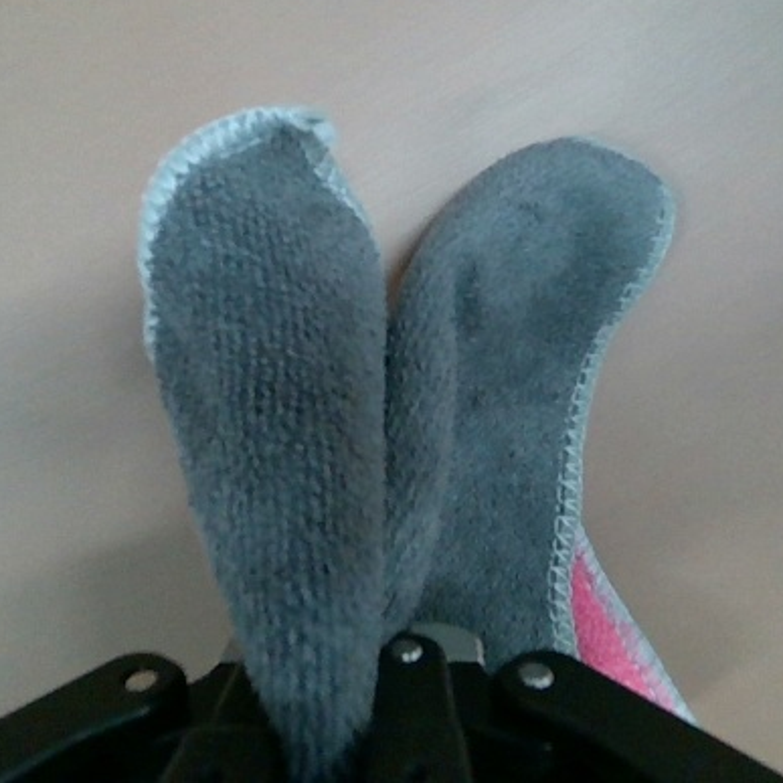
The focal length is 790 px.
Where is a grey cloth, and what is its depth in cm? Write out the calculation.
Pixel: (257, 251)
Endpoints: (180, 456), (381, 438)
Apparent span = √((381 − 180)² + (456 − 438)²) = 202 px
True span ≈ 2.9 cm
Distance = focal length × true span / apparent span = 790 × 2.9 / 202 = 11.3 cm
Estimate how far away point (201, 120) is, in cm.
18.4
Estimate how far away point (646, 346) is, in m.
0.191
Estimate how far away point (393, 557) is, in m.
0.139
